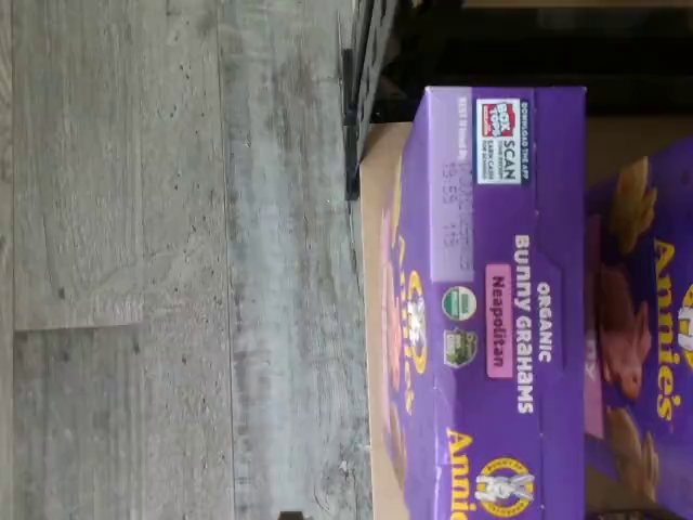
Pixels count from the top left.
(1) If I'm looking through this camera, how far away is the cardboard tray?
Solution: 39.3 centimeters.
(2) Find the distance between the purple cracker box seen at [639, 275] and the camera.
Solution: 26.5 centimeters.
